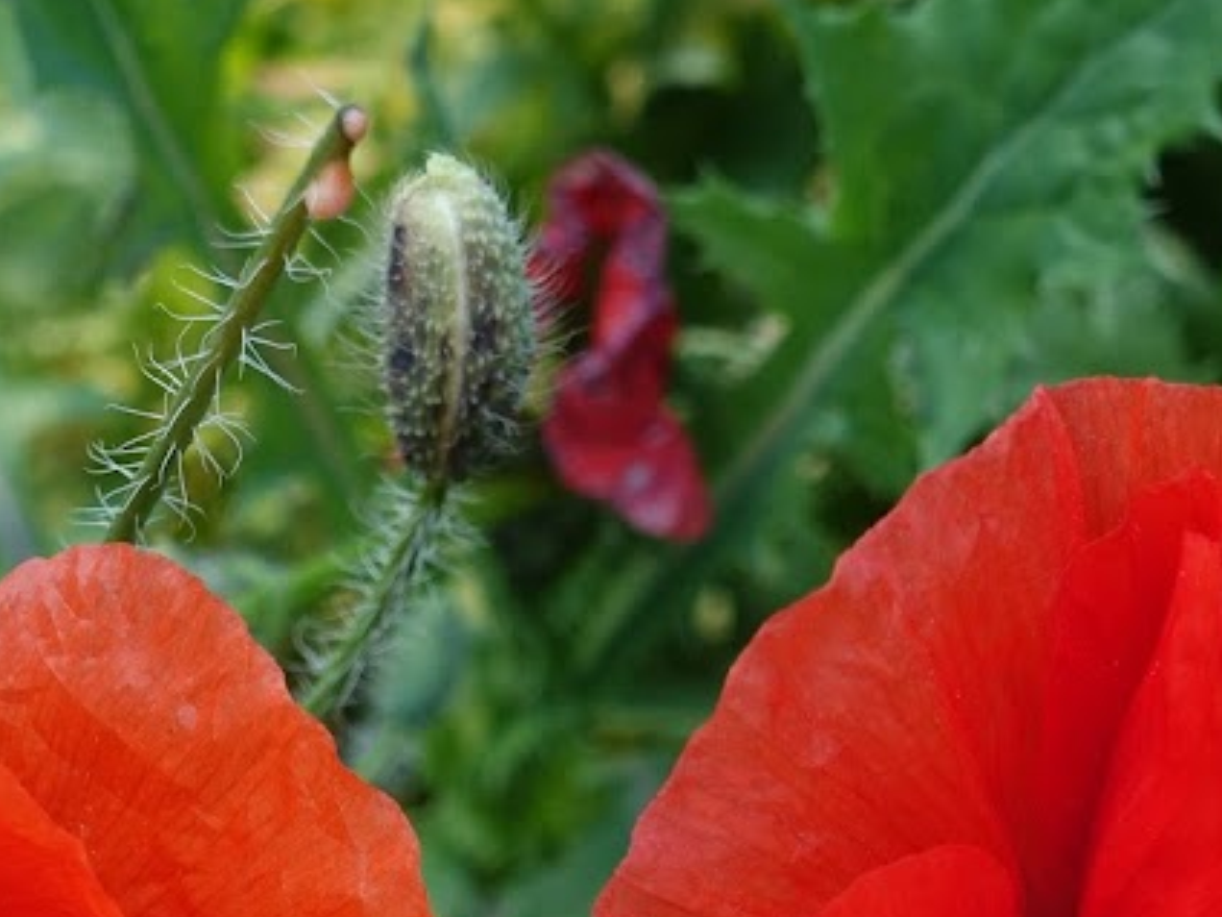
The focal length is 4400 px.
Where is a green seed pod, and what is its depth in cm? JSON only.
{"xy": [453, 324], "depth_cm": 24.9}
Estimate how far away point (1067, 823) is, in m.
0.231
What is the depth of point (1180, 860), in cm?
21.3
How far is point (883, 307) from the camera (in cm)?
32.2
